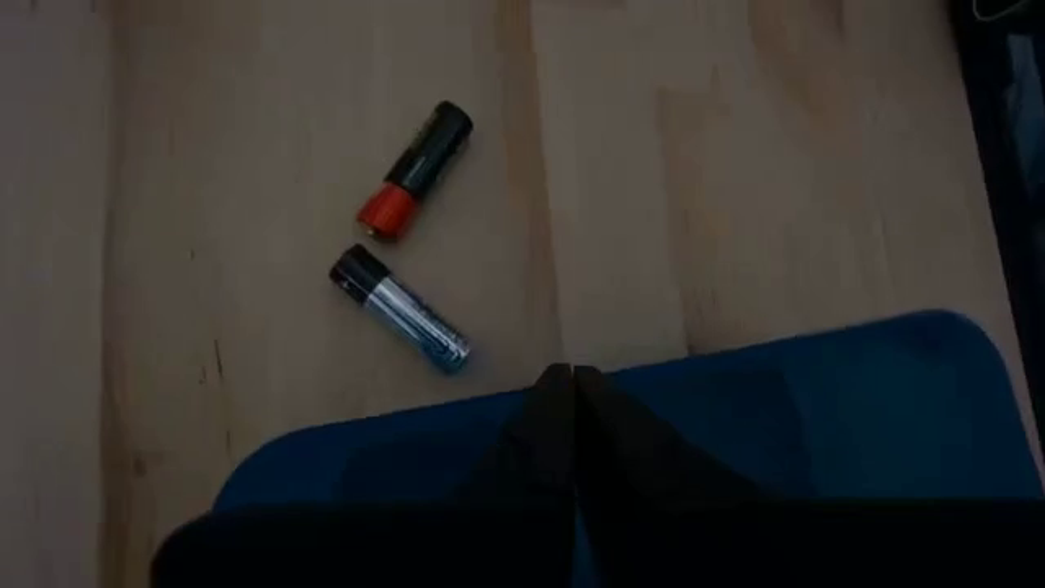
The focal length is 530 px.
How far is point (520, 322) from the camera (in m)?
0.173
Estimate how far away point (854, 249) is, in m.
0.202
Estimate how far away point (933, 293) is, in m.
0.206
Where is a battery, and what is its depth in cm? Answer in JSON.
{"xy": [361, 275], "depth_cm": 15.5}
